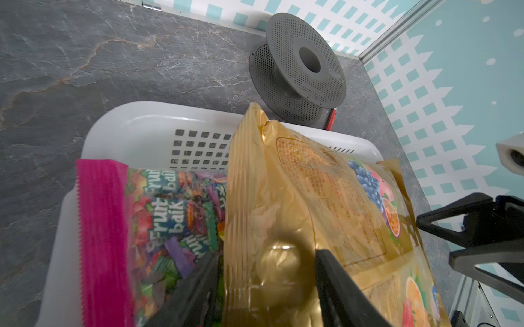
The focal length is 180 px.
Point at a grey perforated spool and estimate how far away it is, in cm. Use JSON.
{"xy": [319, 85], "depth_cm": 33.6}
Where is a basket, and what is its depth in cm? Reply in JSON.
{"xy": [148, 134], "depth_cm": 14.2}
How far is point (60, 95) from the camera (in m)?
0.194
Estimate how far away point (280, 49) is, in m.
0.308
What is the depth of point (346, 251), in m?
0.117
